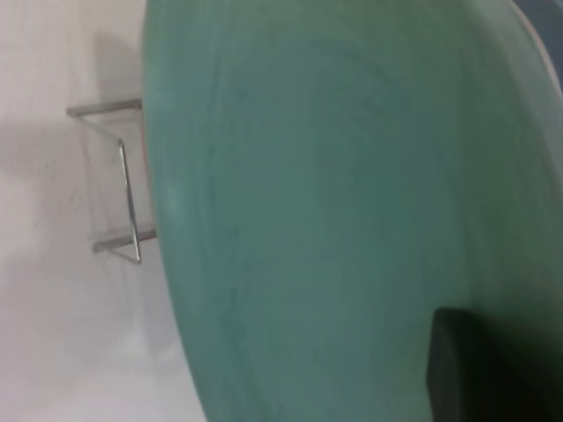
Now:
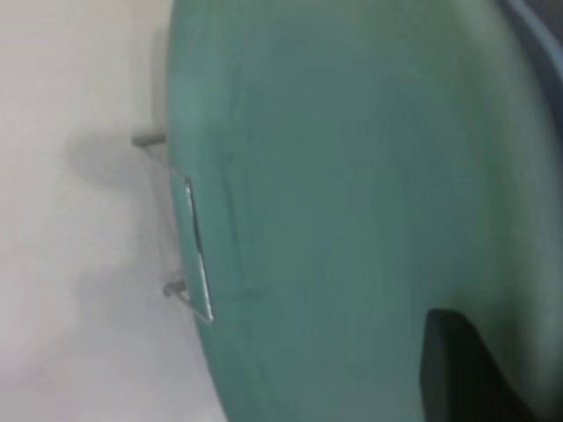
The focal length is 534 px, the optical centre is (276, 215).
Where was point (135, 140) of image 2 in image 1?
[69, 110]
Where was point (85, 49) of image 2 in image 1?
[27, 24]
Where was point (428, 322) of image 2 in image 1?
on the gripper
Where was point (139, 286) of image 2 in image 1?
[70, 244]
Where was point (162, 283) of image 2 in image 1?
[91, 242]
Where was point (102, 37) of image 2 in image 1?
[44, 14]
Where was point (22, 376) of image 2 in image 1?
out of view
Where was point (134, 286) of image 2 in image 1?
[65, 243]
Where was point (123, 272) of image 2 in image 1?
[55, 230]
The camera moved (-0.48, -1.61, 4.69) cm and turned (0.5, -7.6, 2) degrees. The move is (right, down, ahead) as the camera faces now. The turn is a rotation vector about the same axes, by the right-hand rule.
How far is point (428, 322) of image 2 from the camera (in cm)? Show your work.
Match in image 1: it moves with the camera, so can't triangulate
Depth ≈ 12.2 cm
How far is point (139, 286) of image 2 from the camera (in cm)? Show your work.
Match in image 1: (70, 244)
Lens distortion: small
Without the rotation = (70, 244) rotated by (-0.5, 7.6, -2) degrees = (149, 253)
Parallax in y = 253 − 286 = -33 px
Pixels from centre = 253 − 215 = 38 px
Depth = (focal length × move down − pixels from centre × move ahead) / parallax = (534 × (-1.61) − 38 × 4.69) / (-33) = (-859.74 − 178.22) / (-33) = -1037.96 / (-33) = 31.5 cm
